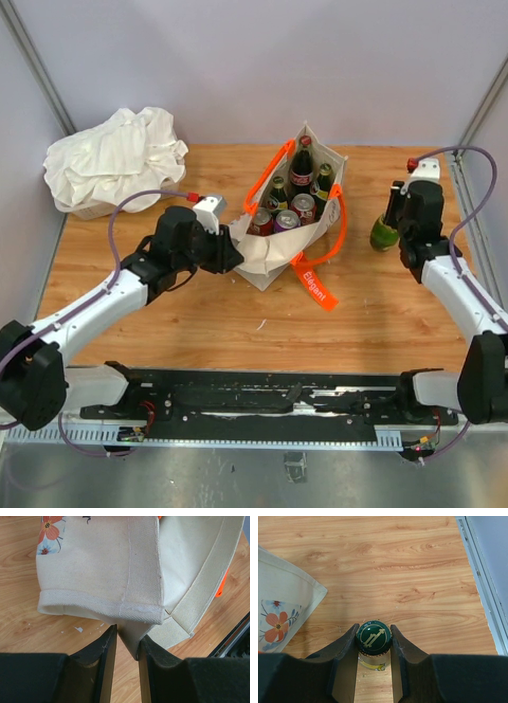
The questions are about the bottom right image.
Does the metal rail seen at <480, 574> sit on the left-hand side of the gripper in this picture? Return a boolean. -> False
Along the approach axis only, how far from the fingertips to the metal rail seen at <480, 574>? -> Approximately 8.7 in.
